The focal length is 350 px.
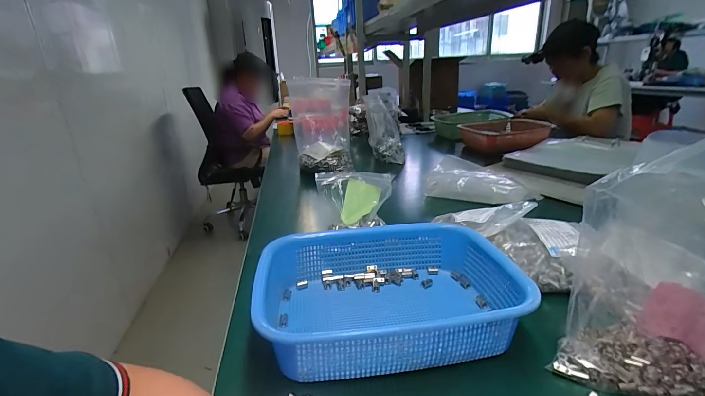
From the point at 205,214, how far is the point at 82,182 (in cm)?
78.1

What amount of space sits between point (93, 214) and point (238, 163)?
1.107m

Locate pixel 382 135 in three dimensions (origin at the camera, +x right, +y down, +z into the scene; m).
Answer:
(0.098, -0.202, 1.136)

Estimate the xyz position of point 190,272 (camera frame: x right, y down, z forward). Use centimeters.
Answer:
(-116.0, 53.6, 251.2)

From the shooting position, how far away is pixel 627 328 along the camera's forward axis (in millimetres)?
374

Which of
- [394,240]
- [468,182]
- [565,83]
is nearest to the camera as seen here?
[394,240]

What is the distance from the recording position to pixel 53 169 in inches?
86.10

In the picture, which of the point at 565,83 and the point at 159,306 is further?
the point at 159,306

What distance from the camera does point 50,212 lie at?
2260 millimetres

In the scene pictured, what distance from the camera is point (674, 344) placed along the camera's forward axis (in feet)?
1.142

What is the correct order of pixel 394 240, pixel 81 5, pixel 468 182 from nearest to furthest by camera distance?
pixel 394 240 → pixel 468 182 → pixel 81 5

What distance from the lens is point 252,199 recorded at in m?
2.701

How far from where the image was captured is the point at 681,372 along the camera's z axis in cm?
32.3

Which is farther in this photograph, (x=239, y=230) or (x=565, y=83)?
(x=239, y=230)

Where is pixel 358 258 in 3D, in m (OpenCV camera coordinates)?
(0.009, 0.086, 0.499)

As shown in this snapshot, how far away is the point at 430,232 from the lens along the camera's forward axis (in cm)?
49.3

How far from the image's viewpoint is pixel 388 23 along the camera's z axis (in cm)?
124.5

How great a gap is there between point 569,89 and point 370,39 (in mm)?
864

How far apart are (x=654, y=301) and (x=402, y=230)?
0.923 ft

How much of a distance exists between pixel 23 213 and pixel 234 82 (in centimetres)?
152.5

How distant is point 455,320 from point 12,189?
8.987 feet

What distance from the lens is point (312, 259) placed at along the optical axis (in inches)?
18.86

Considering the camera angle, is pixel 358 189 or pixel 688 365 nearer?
pixel 688 365
